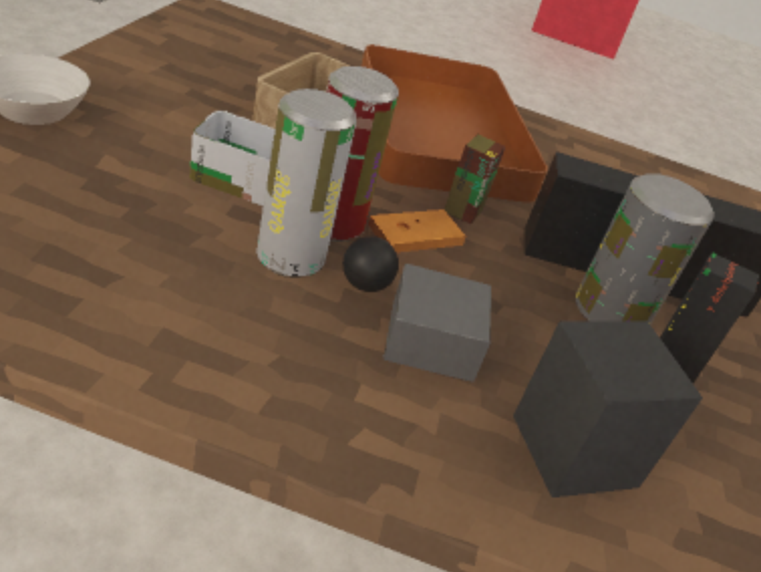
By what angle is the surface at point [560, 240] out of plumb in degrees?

0 deg

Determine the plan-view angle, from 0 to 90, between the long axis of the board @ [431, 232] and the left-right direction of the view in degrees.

26 deg

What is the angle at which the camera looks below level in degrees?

38 deg

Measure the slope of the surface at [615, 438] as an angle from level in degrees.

90 deg

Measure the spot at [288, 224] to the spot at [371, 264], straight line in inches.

3 inches

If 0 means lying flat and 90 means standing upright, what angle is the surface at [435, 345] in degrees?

90 deg

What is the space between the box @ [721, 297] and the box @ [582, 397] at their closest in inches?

2 inches

